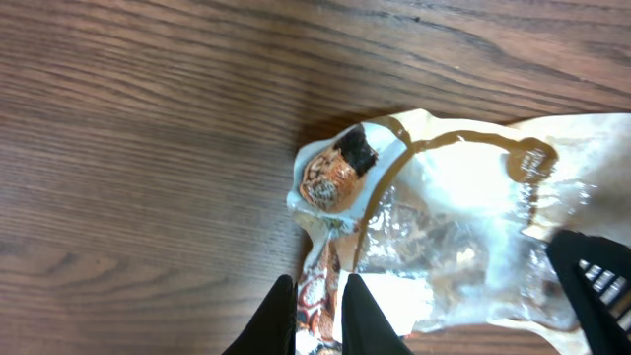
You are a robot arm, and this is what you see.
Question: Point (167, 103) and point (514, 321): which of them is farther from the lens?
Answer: point (514, 321)

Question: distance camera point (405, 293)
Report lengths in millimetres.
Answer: 163 mm

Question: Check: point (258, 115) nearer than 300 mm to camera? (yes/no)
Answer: yes

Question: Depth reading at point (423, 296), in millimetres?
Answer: 166 mm

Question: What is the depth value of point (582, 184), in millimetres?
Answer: 155 mm

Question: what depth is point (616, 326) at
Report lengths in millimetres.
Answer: 127 mm

